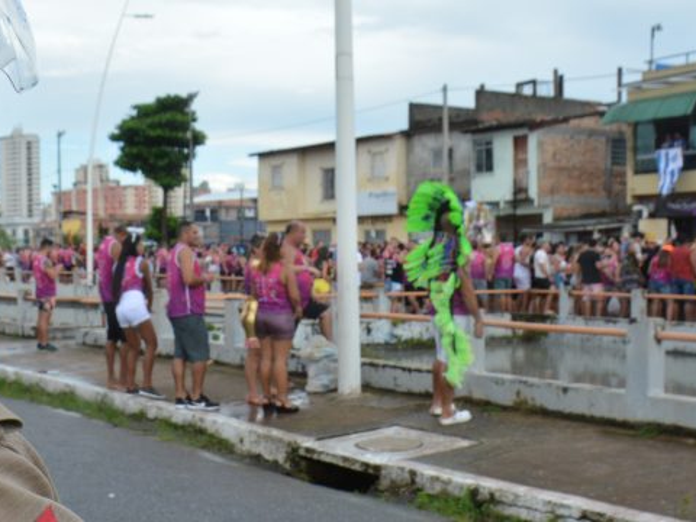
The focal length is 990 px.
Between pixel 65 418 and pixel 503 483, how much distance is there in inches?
194

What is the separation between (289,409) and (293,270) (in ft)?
4.35

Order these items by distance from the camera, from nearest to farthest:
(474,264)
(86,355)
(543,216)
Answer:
(86,355) < (474,264) < (543,216)

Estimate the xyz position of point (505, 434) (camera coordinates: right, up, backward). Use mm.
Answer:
(1290, -1433, -8368)

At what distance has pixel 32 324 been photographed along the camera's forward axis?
57.4ft

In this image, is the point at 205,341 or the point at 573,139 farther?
the point at 573,139

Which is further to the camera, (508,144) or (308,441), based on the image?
(508,144)

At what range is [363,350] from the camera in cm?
1435

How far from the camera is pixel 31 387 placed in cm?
1142

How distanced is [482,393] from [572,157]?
102 ft

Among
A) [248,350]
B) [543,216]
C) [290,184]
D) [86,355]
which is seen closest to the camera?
[248,350]

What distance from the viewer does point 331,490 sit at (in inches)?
278

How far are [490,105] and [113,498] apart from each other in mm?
39803

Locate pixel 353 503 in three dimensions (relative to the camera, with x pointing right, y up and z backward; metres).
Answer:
(0.03, -1.63, -6.67)

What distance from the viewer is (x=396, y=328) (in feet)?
50.5

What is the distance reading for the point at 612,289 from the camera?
20.3 m

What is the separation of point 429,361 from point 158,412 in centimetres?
469

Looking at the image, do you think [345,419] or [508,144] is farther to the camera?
[508,144]

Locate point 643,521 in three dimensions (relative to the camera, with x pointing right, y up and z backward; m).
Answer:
(1.63, -1.45, -5.71)

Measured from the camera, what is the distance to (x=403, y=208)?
141 ft

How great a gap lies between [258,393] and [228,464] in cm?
182

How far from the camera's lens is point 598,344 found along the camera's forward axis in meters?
14.5

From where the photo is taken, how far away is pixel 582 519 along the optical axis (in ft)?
19.6
